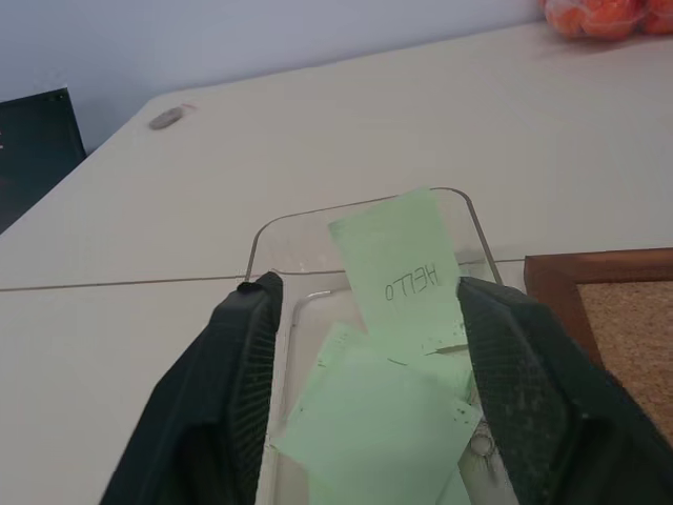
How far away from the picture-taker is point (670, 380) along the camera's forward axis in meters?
0.153

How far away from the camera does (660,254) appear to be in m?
0.191

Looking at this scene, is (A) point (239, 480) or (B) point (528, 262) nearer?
(A) point (239, 480)

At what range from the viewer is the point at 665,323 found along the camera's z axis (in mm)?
169

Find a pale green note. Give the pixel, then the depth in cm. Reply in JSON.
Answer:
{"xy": [405, 268], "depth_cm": 19.6}

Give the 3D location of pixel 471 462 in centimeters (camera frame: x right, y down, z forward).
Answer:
(5.1, 7.9, 15.5)

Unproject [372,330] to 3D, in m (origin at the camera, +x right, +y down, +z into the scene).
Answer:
(0.018, 0.037, 0.201)

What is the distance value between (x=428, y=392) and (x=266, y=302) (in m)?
0.113

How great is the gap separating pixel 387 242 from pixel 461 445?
0.090 meters

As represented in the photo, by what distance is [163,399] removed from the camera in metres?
0.063

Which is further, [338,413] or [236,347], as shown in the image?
[338,413]

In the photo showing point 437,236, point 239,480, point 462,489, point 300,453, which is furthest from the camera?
point 437,236

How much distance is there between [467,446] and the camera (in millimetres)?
157

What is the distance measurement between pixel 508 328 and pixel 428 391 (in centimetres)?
11.0

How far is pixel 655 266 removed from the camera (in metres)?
0.188

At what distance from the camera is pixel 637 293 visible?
0.601 feet

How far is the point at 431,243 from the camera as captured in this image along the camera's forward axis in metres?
0.195

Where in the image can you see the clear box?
(315, 215)

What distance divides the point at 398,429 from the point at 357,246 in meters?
0.082
